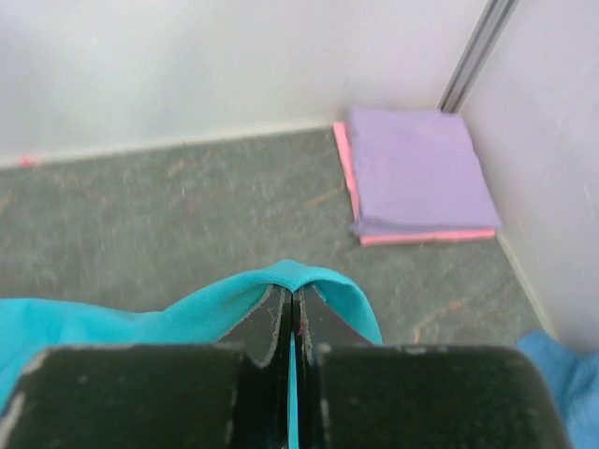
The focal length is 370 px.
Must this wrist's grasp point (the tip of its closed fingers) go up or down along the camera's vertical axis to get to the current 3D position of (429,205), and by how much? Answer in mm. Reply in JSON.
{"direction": "up", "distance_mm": 52}

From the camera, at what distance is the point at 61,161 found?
630 millimetres

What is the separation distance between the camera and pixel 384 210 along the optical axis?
557mm

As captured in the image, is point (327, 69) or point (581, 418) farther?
point (327, 69)

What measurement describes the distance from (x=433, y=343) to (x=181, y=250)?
1.280 feet

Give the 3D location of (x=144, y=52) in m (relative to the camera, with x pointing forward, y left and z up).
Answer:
(0.517, 0.218, 0.246)

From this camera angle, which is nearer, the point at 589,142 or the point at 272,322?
the point at 272,322

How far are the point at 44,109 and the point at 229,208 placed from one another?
12.73 inches

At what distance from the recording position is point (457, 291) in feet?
1.77

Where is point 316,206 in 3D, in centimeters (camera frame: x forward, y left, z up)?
(60.5, -3.1, 3.2)

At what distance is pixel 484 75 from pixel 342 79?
0.24 meters

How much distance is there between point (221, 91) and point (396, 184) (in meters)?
0.32

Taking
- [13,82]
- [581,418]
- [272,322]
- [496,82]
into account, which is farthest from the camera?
[496,82]

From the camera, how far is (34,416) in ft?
0.10

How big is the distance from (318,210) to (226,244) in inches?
6.28

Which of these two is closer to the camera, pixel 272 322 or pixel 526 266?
pixel 272 322

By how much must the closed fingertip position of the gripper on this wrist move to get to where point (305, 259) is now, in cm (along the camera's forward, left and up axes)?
(40.8, -1.4, -3.1)

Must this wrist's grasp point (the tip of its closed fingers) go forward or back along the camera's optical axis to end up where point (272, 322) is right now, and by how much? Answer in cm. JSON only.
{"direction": "back", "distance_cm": 5.9}

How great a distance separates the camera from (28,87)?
0.53 meters

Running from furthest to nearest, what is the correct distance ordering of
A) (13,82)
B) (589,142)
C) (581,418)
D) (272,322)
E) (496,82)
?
(496,82) > (13,82) > (589,142) > (581,418) > (272,322)

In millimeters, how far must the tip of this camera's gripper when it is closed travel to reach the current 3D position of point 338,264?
413

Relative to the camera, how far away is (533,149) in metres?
0.53

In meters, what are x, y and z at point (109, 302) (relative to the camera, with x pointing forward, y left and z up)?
(0.511, 0.266, -0.109)

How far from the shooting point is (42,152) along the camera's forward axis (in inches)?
24.77

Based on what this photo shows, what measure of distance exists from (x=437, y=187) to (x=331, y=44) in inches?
11.02

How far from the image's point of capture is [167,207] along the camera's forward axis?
1.944 feet

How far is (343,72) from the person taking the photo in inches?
24.03
